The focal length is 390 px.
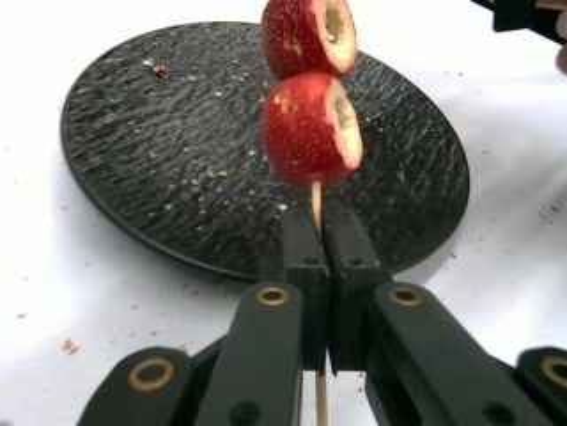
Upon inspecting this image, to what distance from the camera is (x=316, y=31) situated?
0.096 meters

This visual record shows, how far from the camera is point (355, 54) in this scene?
0.356ft

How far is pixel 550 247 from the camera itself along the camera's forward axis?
211mm

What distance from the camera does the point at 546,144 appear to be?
0.923 feet

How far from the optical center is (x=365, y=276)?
78 mm

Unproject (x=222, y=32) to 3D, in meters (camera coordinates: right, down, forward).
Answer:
(-0.041, -0.121, 0.258)

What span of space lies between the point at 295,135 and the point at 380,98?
17.5cm

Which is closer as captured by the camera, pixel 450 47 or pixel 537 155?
pixel 537 155

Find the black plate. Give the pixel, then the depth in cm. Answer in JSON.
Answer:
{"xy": [167, 160], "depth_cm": 18.3}

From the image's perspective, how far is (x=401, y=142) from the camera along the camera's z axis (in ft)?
0.738

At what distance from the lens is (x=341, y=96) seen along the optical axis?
0.319 ft

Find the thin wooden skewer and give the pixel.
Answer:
(314, 203)

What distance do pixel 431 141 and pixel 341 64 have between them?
141mm

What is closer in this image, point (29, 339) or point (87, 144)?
point (29, 339)

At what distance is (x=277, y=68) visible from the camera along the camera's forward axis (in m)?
0.105

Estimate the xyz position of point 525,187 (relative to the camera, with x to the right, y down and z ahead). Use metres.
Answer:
(0.152, -0.016, 0.243)

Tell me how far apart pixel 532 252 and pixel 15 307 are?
0.788ft

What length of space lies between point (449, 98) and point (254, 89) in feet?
0.524

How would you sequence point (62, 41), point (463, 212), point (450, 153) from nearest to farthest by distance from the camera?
point (463, 212) → point (450, 153) → point (62, 41)
